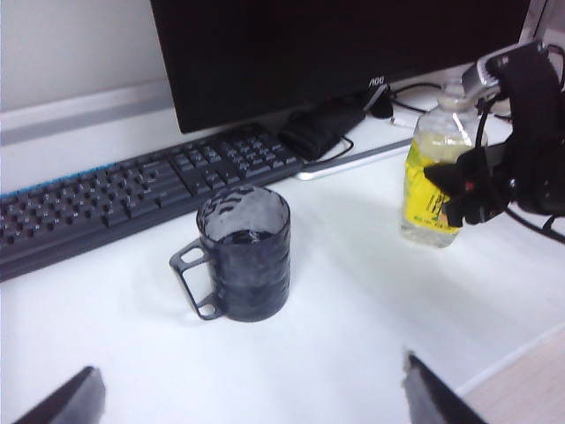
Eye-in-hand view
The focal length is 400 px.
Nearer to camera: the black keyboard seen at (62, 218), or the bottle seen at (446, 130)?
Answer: bottle
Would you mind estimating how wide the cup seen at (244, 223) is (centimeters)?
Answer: 8.9
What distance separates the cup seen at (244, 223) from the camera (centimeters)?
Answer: 38.1
